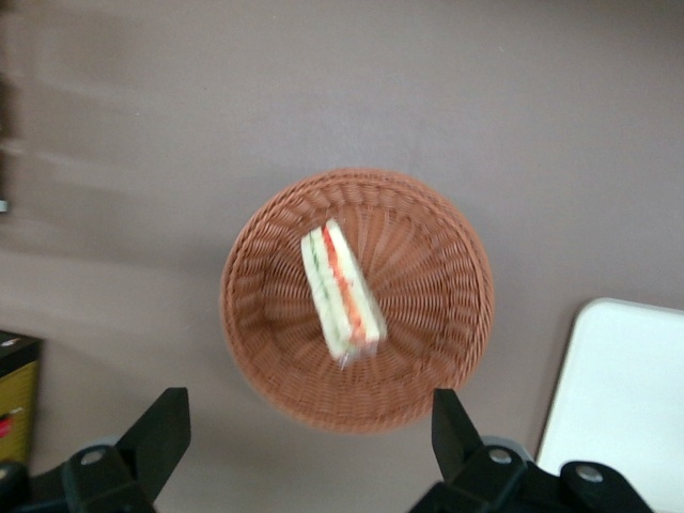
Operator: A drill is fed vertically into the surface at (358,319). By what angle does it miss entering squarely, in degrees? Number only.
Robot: 39
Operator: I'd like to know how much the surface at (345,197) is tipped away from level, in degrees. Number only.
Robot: 54
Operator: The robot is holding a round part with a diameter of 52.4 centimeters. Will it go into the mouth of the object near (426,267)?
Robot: no
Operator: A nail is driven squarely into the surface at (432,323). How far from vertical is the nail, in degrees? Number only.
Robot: 2
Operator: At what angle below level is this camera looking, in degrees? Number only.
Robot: 82
